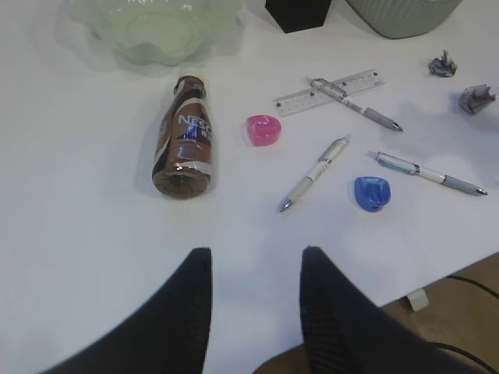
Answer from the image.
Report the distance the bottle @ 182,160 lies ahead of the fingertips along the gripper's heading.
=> Around 24.7 cm.
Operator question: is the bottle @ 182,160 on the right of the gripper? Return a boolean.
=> False
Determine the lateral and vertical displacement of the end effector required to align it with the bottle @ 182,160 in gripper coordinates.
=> 6.8 cm to the left, then 4.6 cm down.
